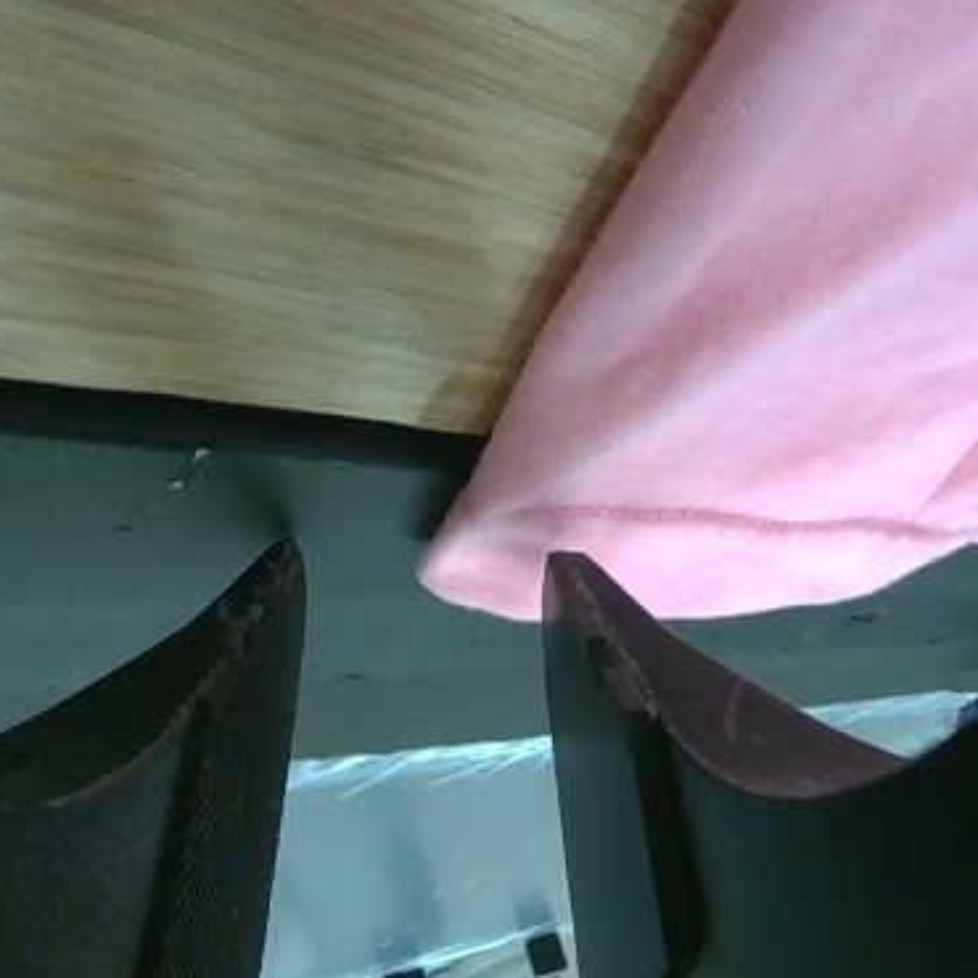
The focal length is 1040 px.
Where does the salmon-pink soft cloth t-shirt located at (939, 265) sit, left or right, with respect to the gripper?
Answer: Easy: right.
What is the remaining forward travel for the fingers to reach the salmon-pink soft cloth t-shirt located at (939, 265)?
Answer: Around 1.7 centimeters to go.
